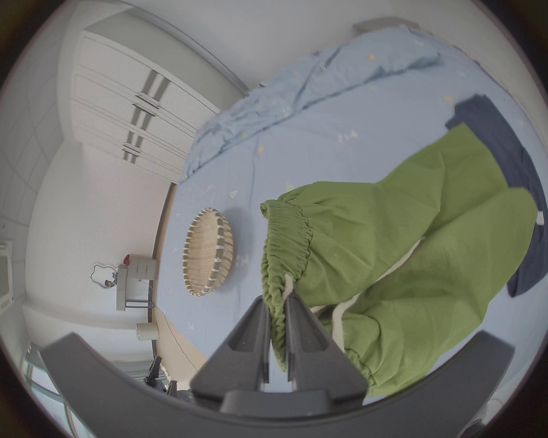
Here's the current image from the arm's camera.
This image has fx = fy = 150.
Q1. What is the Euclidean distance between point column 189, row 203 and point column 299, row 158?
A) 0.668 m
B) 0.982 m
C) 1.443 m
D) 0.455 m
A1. A

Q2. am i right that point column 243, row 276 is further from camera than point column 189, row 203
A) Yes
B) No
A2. B

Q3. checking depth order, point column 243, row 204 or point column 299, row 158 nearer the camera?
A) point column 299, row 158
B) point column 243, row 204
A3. A

